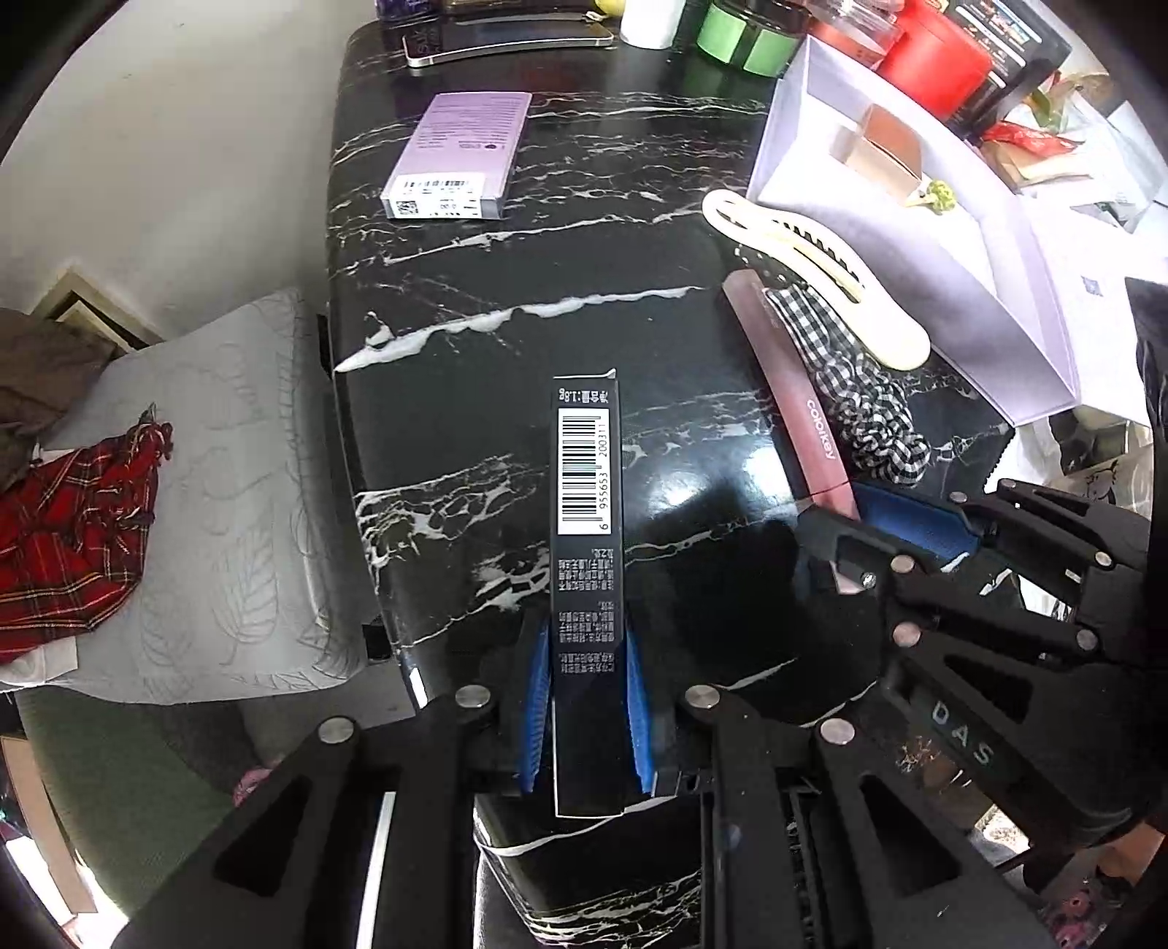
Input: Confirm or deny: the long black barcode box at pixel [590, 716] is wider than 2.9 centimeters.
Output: no
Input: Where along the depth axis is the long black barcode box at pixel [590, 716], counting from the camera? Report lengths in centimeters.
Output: 9.9 centimeters
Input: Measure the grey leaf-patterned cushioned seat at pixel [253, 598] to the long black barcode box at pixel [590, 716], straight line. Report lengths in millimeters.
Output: 442 millimeters
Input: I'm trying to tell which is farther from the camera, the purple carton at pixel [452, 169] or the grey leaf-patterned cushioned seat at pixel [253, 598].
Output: the grey leaf-patterned cushioned seat
